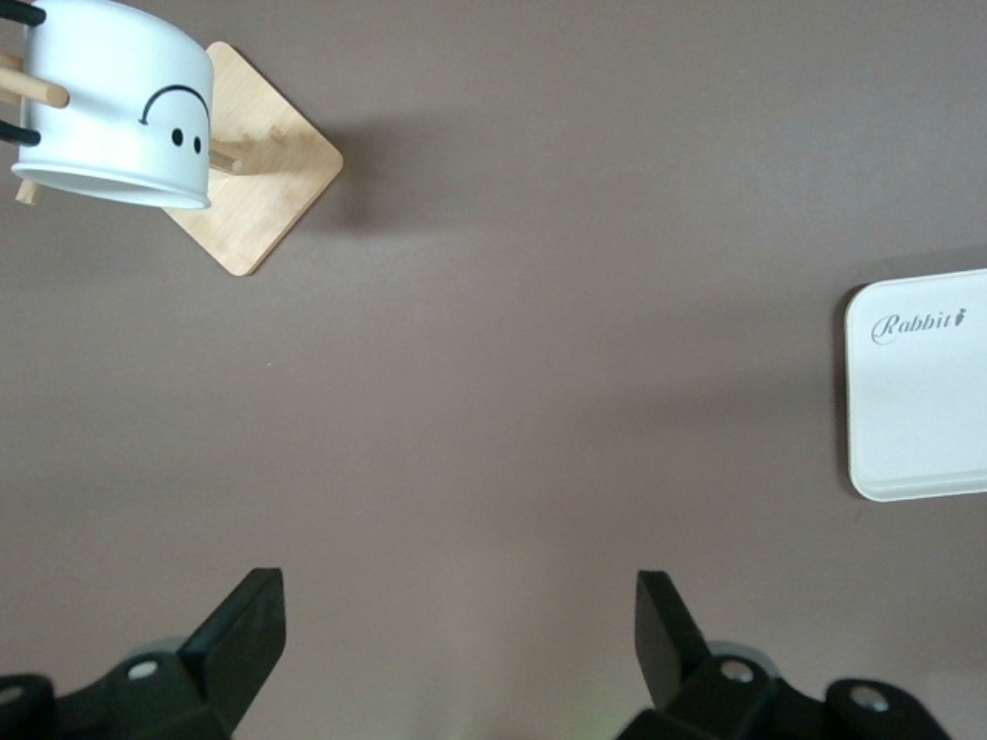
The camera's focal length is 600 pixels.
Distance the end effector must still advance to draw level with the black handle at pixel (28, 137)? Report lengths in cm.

14.0 cm

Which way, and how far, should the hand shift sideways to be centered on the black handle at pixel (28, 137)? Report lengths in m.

Left: 0.219 m

